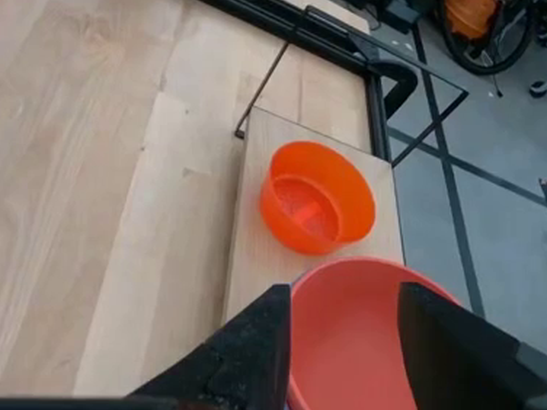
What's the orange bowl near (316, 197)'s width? 0.116 metres
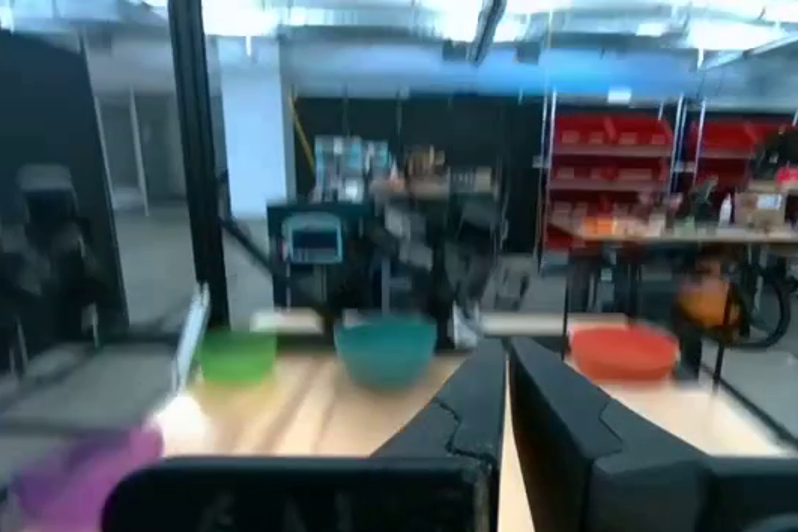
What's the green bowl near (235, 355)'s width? 0.116 metres
